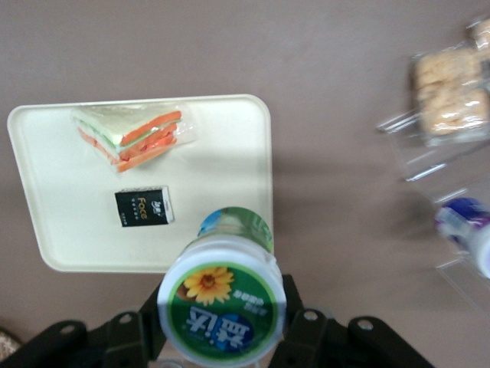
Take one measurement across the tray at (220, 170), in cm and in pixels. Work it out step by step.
Real size ≈ 38.9 cm
Edge pixels: (25, 192), (271, 179)
Size in the image = sqrt((271 - 25)^2 + (192 - 179)^2) = 246 px
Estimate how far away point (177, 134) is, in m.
0.417
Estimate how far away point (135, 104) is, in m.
0.413
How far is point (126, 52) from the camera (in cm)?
39.7
